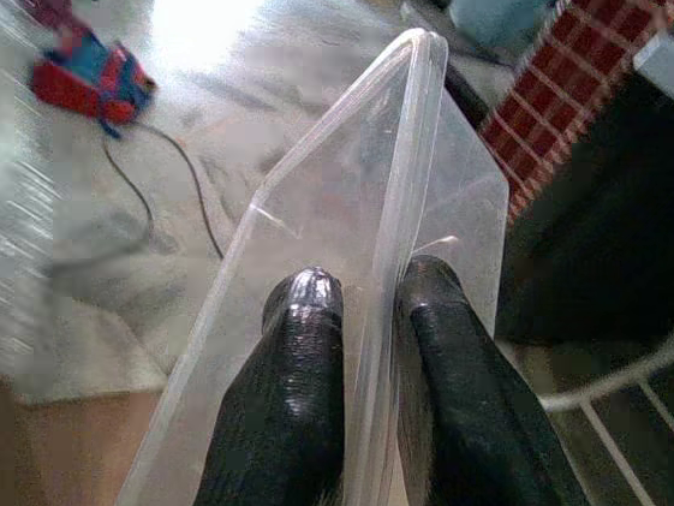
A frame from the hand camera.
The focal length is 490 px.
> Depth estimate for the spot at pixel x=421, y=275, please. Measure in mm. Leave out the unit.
85
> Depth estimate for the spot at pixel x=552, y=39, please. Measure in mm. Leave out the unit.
735
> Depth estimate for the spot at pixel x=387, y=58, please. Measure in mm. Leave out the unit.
132
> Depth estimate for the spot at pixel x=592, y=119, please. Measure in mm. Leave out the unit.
690
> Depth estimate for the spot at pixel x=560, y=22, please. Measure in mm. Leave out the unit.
722
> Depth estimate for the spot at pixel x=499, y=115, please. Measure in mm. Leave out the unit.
839
